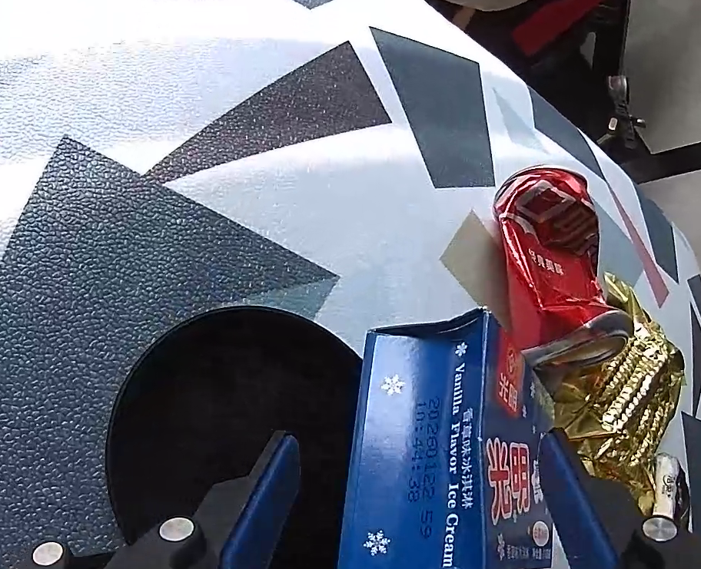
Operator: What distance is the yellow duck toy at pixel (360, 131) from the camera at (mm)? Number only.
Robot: no yellow duck toy in view
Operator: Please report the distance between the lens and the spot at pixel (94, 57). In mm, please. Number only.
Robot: 157
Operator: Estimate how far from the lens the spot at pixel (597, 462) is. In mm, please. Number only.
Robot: 210
